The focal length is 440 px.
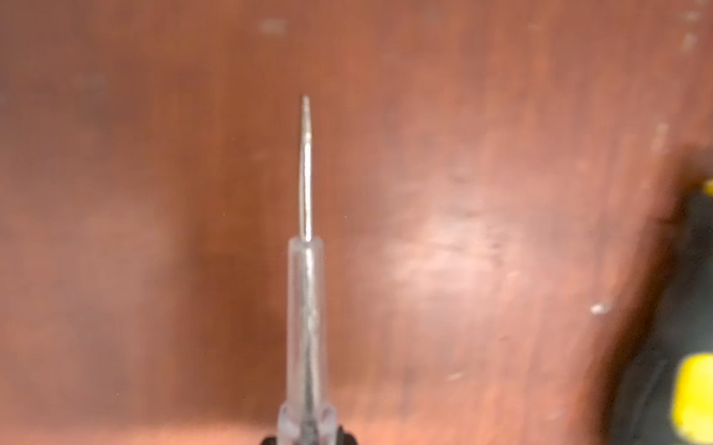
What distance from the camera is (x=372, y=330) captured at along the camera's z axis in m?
0.114

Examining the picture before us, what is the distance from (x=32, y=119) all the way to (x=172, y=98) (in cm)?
2.9

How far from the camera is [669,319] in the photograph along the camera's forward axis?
113 mm

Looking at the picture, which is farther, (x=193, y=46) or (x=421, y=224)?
(x=421, y=224)

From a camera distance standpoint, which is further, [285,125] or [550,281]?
[550,281]

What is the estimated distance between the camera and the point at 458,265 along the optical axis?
0.111 m

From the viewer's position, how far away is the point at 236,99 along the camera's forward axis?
0.088 meters

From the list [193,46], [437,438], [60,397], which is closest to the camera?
[193,46]

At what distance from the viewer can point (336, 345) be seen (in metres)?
0.113

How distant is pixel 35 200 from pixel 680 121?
0.146 meters

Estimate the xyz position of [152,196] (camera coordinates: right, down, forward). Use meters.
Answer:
(-0.045, -0.005, 0.092)

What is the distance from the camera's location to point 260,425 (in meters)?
0.118

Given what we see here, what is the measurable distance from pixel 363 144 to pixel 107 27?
0.057 m

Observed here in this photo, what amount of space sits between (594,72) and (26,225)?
0.128 metres

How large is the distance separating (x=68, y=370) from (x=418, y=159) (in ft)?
0.322

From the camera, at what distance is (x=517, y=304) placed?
118 millimetres

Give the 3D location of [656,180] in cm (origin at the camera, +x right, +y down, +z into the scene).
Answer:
(7.1, -1.0, 11.2)

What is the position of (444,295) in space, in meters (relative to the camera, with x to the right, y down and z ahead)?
(0.021, 0.017, 0.113)

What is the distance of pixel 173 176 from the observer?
0.092 meters

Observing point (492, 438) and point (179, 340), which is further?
point (492, 438)

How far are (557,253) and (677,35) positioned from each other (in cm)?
5.1

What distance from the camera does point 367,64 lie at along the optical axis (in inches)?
3.57

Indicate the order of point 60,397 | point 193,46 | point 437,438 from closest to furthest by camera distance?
1. point 193,46
2. point 60,397
3. point 437,438
